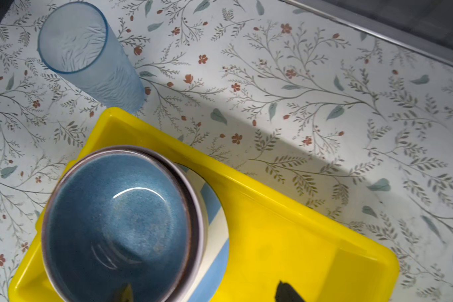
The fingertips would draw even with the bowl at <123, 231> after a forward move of 13.7 cm.
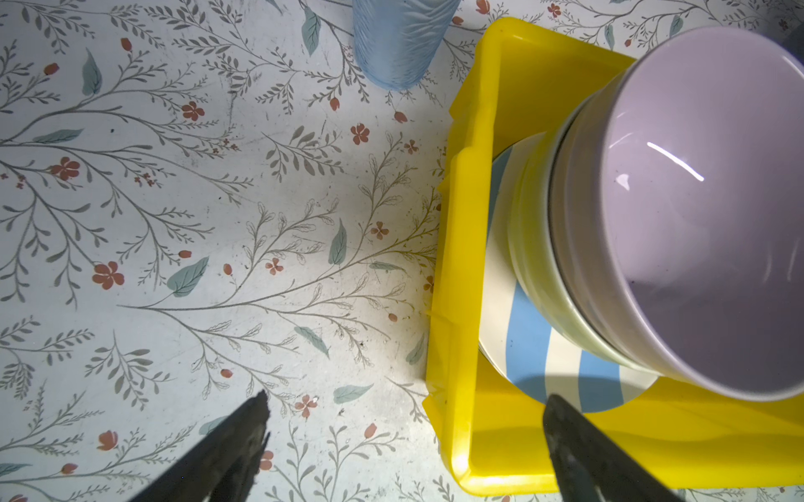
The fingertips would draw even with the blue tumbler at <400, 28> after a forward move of 16.0 cm.
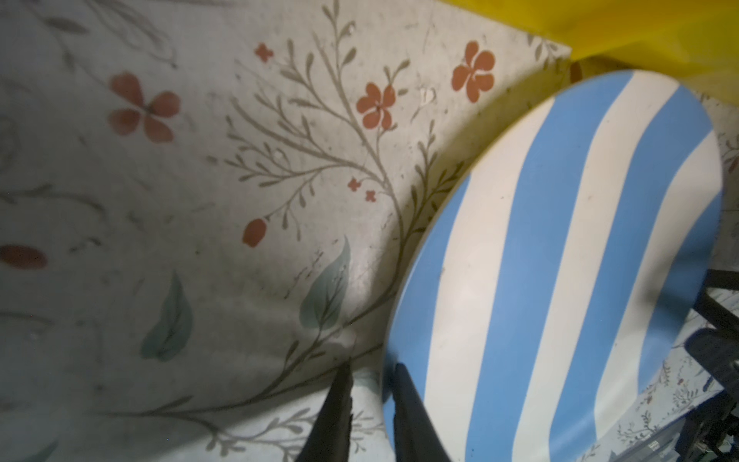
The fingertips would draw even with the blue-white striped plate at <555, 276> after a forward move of 3.4 cm.
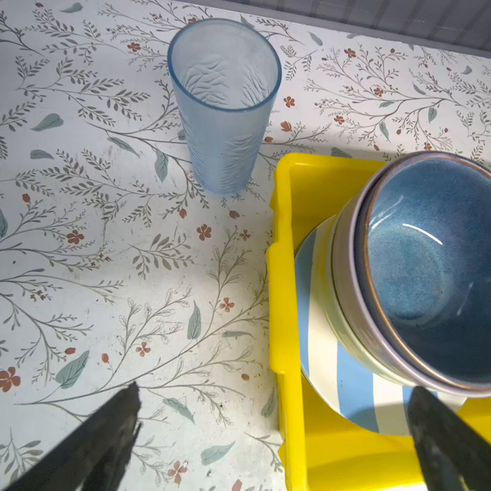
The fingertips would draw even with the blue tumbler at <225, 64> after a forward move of 22.3 cm.
